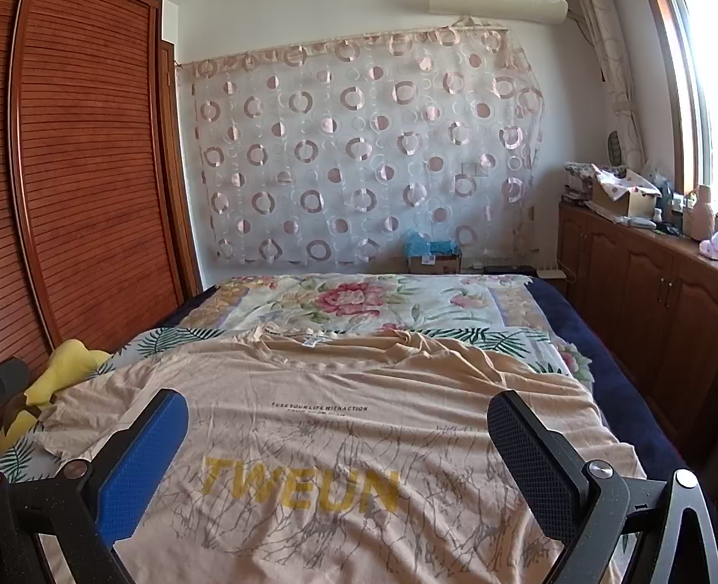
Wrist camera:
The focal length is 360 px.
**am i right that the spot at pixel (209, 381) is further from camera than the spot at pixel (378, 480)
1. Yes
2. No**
1.

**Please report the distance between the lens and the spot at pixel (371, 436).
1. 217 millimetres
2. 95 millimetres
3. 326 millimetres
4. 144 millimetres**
3.

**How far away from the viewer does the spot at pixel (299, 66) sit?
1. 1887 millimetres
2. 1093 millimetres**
1.

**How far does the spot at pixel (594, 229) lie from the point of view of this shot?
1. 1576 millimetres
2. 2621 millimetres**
1.

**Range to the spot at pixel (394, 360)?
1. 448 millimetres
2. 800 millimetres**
1.

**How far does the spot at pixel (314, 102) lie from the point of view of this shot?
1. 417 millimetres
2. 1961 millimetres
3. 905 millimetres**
2.

